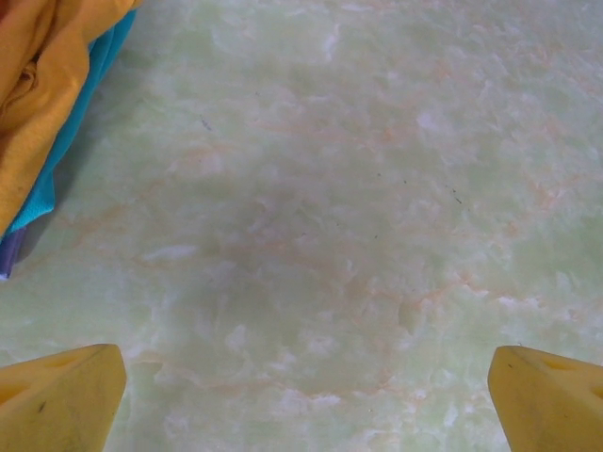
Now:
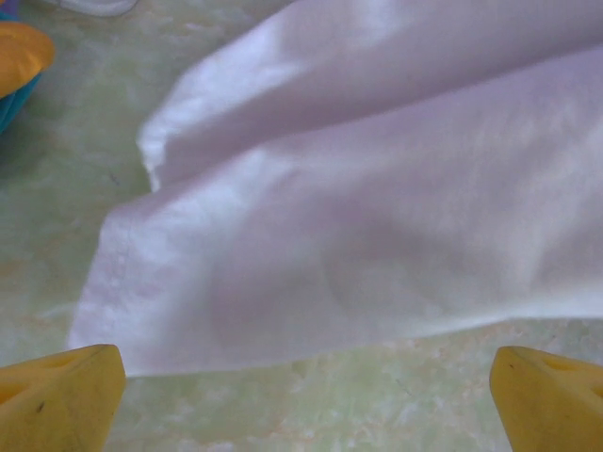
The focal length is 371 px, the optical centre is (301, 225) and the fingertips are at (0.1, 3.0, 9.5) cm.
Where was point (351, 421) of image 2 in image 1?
[468, 384]
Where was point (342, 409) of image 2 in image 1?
[456, 370]
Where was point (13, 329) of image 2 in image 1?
[123, 269]
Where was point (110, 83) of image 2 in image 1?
[197, 29]
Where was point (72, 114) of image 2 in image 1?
[163, 62]
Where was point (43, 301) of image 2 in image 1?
[147, 244]
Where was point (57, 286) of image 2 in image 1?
[158, 229]
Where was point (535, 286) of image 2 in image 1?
out of view
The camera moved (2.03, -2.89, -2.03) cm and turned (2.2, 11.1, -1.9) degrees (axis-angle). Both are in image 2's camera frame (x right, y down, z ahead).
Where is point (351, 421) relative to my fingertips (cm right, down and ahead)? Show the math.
Match in image 1: (468, 384)
Lens distortion: small
Without the rotation = (468, 384) rotated by (-2.2, -11.1, 1.9) degrees = (384, 395)
Shift in x = 384 - 351 = 33 px
Pixels from centre = 384 - 301 = 83 px
Depth = (focal length × move right - pixels from centre × move ahead) / shift = (371 × 2.03 - 83 × (-2.03)) / 33 = (753.13 - (-168.49)) / 33 = 921.62 / 33 = 27.9 cm
Right of the camera ≈ 3.8 cm
Down from the camera ≈ 14.9 cm
From the fingertips = (right, down, depth) - fingertips = (3.8, 14.9, 27.9) - (0.1, 3.0, 9.5) = (3.7, 11.9, 18.4) cm
Between the fingers? no
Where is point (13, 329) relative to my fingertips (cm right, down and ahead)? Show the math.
Match in image 1: (123, 269)
Lens distortion: small
Without the rotation = (123, 269) rotated by (-2.2, -11.1, 1.9) degrees = (21, 282)
Shift in y = 282 - 329 = -47 px
Pixels from centre = 282 - 225 = 57 px
Depth = (focal length × move down - pixels from centre × move ahead) / shift = (371 × (-2.89) - 57 × (-2.03)) / (-47) = (-1072.19 - (-115.71)) / (-47) = -956.48 / (-47) = 20.4 cm
Right of the camera = (x - centre x) × depth / focal length = (13 - 301) × 20.4 / 371 = -15.8 cm
Down from the camera = (y - centre y) × depth / focal length = (329 - 225) × 20.4 / 371 = 5.7 cm
From the fingertips = (right, down, depth) - fingertips = (-15.8, 5.7, 20.4) - (0.1, 3.0, 9.5) = (-15.9, 2.7, 10.9) cm
Between the fingers? no
